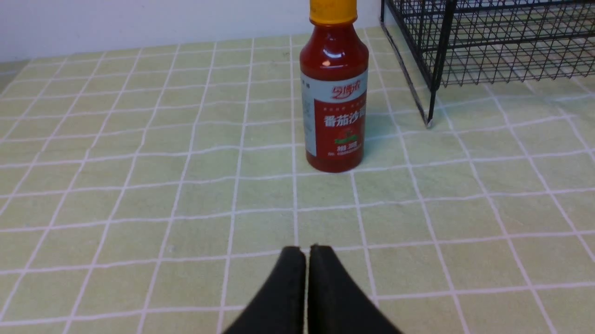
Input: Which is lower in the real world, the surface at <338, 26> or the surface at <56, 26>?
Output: The surface at <56, 26>
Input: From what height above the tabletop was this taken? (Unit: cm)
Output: Approx. 24.0 cm
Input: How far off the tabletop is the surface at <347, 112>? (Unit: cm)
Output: Approx. 5.7 cm
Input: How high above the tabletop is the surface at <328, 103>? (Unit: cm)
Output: Approx. 6.7 cm
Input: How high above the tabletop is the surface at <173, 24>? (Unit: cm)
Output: Approx. 2.6 cm
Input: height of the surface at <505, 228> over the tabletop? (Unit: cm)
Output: Approx. 0.0 cm
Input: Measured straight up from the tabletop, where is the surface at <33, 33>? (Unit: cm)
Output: Approx. 3.2 cm
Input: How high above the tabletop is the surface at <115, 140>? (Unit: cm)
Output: Approx. 0.0 cm
